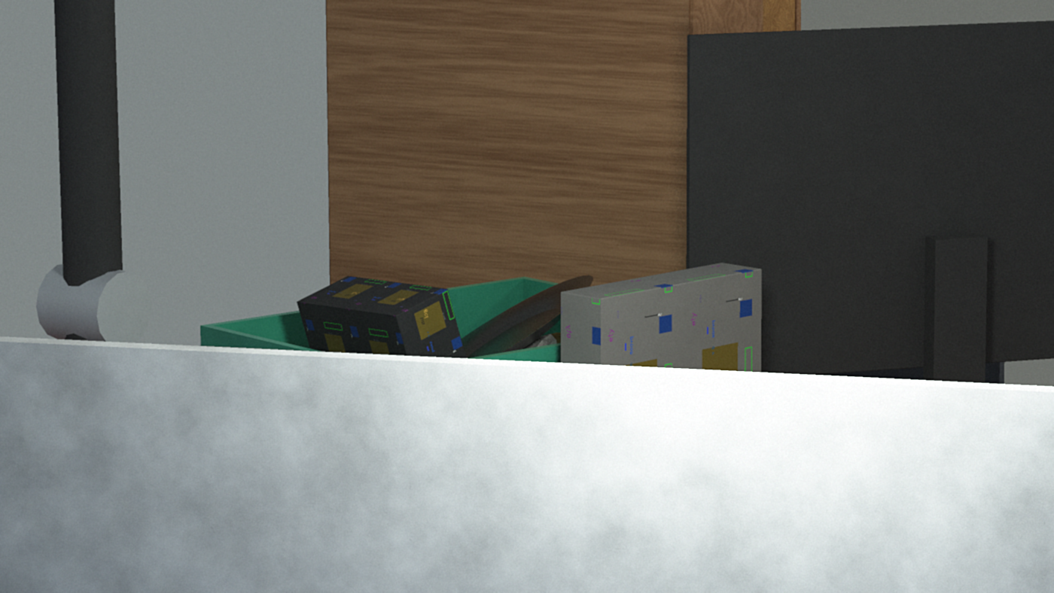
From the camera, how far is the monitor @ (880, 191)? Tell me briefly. Estimated at 3.59 m.
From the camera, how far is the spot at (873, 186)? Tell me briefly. Estimated at 3.59 m.
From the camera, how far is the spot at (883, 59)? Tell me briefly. Estimated at 3.57 m.
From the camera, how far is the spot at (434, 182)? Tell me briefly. Estimated at 3.94 m.
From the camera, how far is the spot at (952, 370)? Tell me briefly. Estimated at 3.62 m.
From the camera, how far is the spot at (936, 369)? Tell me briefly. Estimated at 3.61 m.
